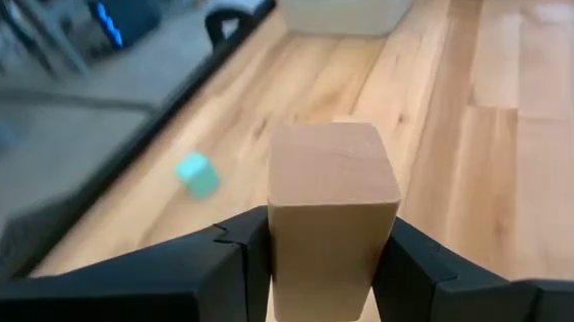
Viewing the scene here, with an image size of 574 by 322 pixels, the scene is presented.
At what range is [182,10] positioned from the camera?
3317 millimetres

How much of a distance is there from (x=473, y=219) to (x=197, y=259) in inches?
9.89

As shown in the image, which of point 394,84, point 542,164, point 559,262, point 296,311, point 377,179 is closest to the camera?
point 377,179

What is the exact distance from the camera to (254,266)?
0.247ft

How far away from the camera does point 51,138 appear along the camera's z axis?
2.23m

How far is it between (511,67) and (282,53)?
0.30 meters

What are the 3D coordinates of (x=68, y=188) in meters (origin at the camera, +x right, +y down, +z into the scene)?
(-1.199, 0.151, 1.789)

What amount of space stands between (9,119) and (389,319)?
3.43m

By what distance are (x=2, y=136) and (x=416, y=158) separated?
3003mm

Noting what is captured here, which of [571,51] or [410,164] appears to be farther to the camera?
[571,51]

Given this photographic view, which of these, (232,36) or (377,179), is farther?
(232,36)

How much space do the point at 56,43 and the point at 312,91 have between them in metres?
3.11

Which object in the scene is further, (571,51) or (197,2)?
(197,2)

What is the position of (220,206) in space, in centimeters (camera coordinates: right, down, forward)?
(-6.6, 4.5, 32.6)

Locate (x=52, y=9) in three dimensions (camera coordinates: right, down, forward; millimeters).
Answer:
(-1860, -1202, 2597)

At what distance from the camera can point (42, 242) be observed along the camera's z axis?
340mm

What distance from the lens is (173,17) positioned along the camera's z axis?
127.76 inches

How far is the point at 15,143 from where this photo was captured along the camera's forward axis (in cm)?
231.7

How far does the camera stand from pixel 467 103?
33.5cm

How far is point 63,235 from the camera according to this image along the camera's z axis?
0.35 m

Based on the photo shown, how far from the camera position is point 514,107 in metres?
0.32

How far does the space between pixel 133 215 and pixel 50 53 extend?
11.345 ft

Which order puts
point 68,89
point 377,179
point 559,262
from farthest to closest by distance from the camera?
1. point 68,89
2. point 559,262
3. point 377,179
